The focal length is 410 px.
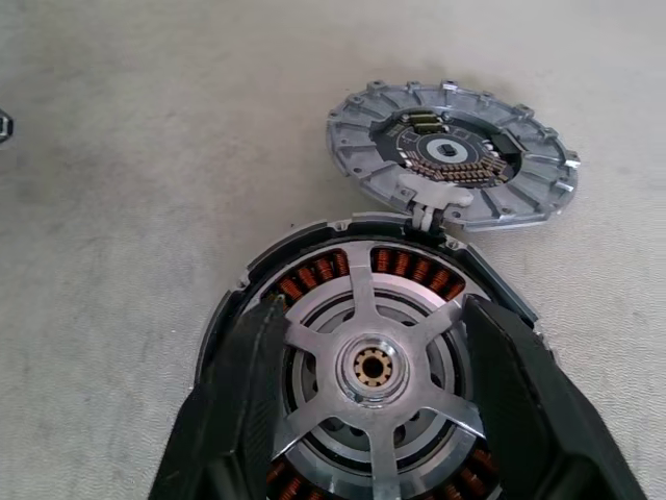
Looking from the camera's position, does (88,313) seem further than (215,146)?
No

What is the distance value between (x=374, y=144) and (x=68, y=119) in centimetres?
15.1

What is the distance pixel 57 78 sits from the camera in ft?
0.689

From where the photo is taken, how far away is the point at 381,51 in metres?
0.212

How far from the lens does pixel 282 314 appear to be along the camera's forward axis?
0.102 m

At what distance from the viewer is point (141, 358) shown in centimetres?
13.7

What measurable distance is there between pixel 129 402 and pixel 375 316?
8.6cm

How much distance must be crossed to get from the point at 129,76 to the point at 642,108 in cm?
25.1

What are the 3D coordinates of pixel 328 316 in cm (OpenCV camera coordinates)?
(0.0, 1.8, 10.9)

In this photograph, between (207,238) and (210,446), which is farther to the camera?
(207,238)

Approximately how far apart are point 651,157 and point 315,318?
6.53 inches

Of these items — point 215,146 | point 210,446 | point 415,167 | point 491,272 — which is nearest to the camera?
point 210,446

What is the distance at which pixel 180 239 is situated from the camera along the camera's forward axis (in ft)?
0.524

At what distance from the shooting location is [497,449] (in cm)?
8.0

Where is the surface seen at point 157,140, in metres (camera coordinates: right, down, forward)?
(-0.077, -0.049, 0.186)

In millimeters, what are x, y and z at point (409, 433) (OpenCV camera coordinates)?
(20, 44, 96)

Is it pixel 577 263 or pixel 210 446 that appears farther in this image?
pixel 577 263

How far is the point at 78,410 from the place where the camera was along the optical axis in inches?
5.10

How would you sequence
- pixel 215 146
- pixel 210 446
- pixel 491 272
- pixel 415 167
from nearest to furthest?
pixel 210 446 < pixel 491 272 < pixel 415 167 < pixel 215 146

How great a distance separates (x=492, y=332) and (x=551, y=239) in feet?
0.272

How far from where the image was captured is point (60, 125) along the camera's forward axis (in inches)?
7.55

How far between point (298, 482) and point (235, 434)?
1.47 inches

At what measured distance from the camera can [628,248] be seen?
0.148 m
